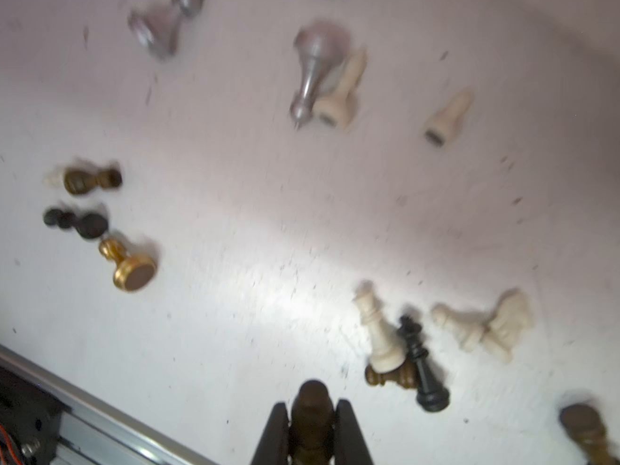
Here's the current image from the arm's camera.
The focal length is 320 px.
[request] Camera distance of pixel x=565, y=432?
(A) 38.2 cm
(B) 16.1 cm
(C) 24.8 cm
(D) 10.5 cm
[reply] (B)
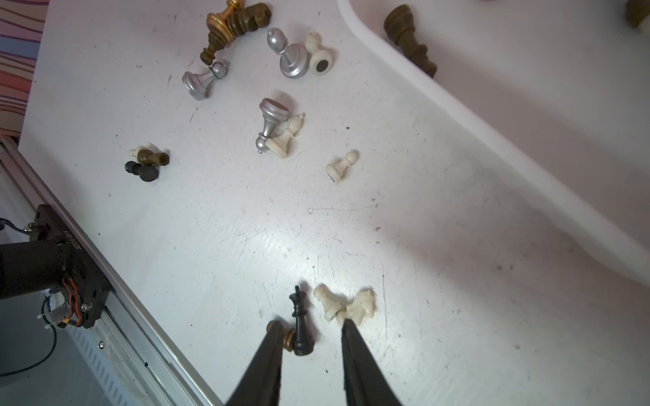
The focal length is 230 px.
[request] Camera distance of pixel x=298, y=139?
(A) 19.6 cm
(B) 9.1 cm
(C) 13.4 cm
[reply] (A)
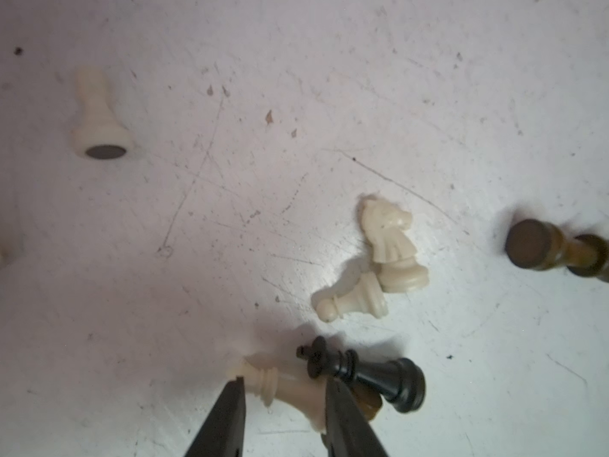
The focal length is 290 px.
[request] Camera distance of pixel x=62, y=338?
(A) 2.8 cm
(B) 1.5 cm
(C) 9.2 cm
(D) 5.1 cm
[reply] (C)
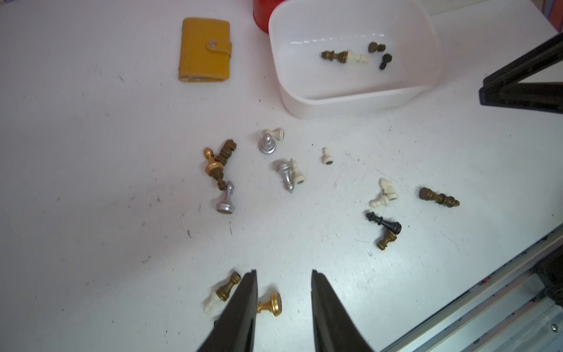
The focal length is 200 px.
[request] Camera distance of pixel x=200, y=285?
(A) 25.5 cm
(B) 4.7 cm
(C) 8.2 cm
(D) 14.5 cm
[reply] (A)
